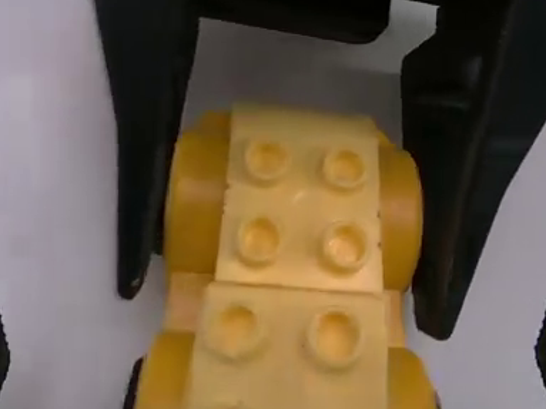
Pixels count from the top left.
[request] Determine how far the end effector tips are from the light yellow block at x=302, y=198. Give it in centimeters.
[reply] 2.7 centimeters.
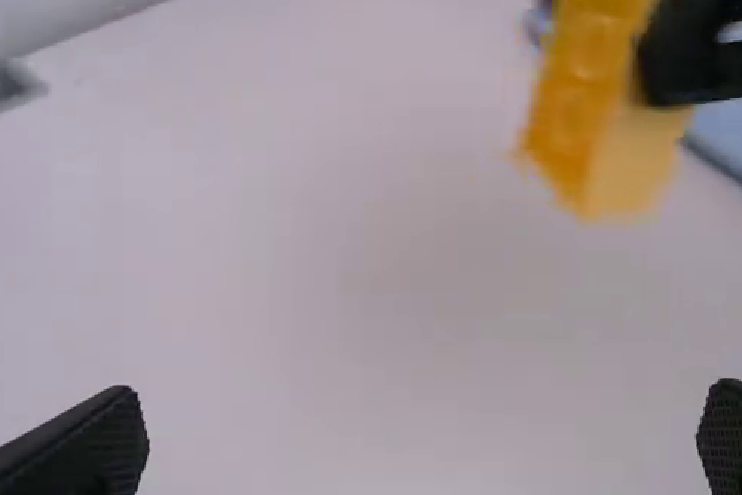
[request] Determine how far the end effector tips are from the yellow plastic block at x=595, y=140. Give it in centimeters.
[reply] 5.9 centimeters.
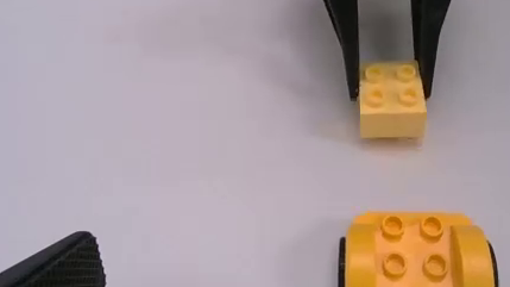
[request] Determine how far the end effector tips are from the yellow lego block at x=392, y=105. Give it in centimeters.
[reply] 14.2 centimeters.
